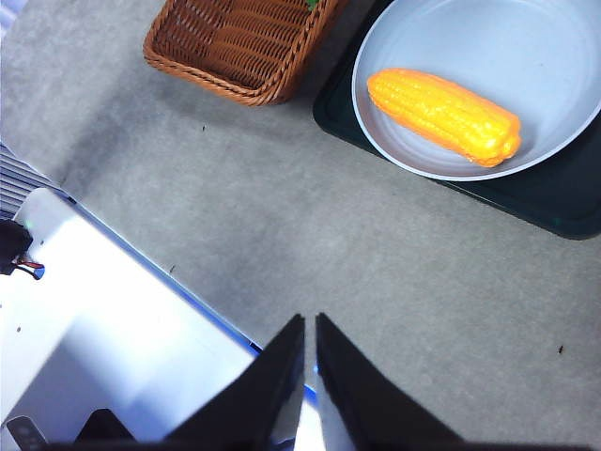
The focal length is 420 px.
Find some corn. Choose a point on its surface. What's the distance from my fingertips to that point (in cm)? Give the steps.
Where the fingertips would meet: pixel (311, 325), depth: about 12.3 cm
Corn: pixel (457, 119), depth: about 31.1 cm
Ahead = object depth - fingertip depth = 31.1 - 12.3 = 18.8 cm
Right of the fingertips: about 10.9 cm
Down from the fingertips: about -10.6 cm
Total distance = sqrt(ahead^2 + right^2 + down^2) = sqrt(18.8^2 + 10.9^2 + (-10.6)^2) = 24.2 cm
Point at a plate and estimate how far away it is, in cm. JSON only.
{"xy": [524, 54], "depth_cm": 34.5}
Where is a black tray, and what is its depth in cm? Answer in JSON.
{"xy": [554, 194], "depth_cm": 31.1}
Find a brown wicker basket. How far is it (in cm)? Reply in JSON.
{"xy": [242, 49], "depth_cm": 46.6}
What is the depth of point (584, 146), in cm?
31.2
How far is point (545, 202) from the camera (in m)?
0.31
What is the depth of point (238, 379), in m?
0.08
